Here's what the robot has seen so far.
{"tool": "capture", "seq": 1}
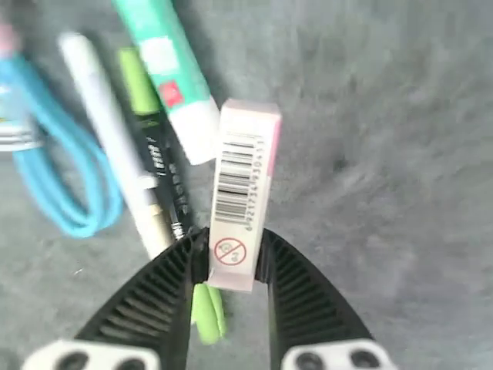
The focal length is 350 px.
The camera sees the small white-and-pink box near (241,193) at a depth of 11cm.
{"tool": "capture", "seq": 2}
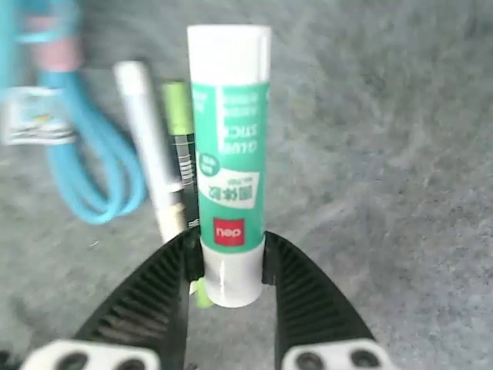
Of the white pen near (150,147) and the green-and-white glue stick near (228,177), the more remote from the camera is the white pen.
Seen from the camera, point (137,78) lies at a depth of 17cm.
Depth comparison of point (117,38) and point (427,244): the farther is point (427,244).
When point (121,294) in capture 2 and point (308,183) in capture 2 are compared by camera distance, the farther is point (308,183) in capture 2.
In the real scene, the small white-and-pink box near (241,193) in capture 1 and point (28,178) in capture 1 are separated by 12cm, point to point.
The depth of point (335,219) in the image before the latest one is 17cm.
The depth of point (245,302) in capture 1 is 19cm.
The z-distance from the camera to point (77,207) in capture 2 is 20cm.
